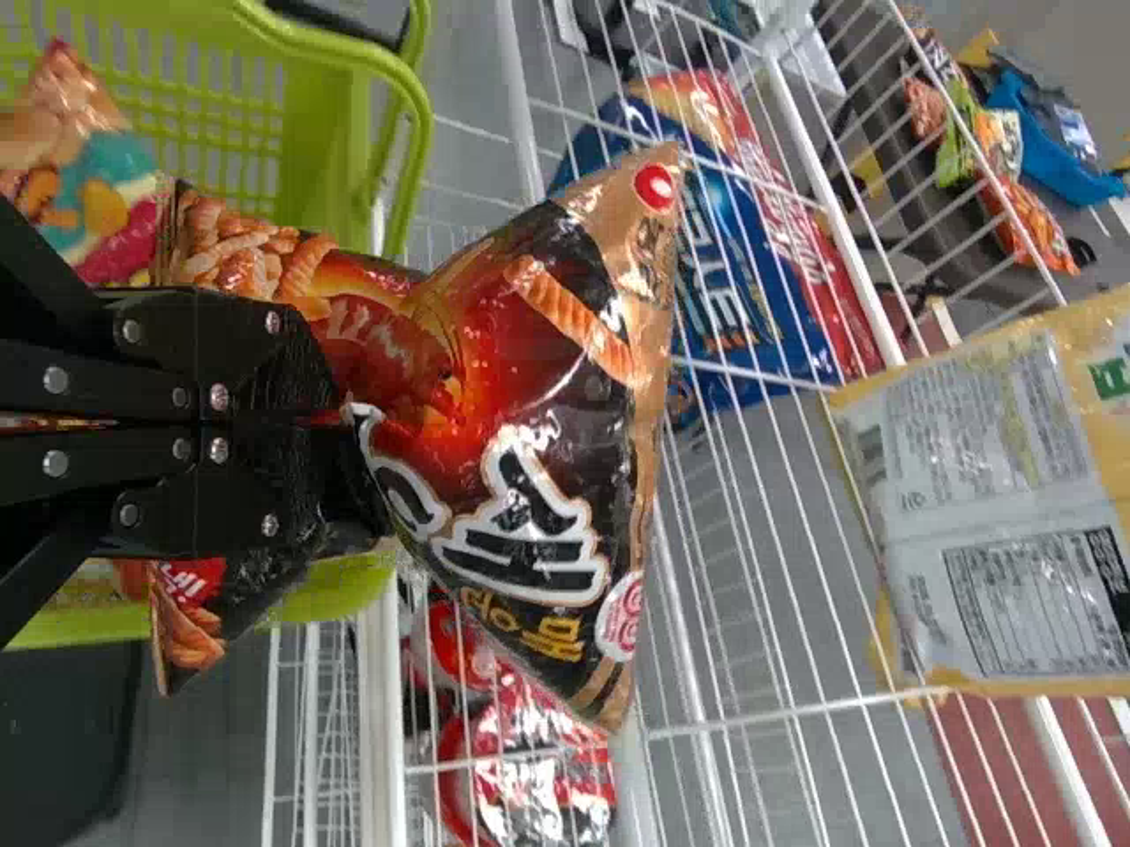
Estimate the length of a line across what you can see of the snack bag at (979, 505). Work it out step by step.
Real span ≈ 16.3 cm
Edge pixels: (979, 337), (979, 690)
Apparent span = 690 − 337 = 353 px
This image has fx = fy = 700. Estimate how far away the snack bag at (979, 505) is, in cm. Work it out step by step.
Depth = focal length × real span / apparent span = 700 × 16.3 / 353 = 32.3 cm
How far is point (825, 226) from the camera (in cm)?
50.9
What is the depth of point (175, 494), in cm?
11.8
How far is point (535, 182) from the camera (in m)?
0.35
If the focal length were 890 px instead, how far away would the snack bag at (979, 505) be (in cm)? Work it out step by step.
Depth = focal length × real span / apparent span = 890 × 16.3 / 353 = 41.1 cm
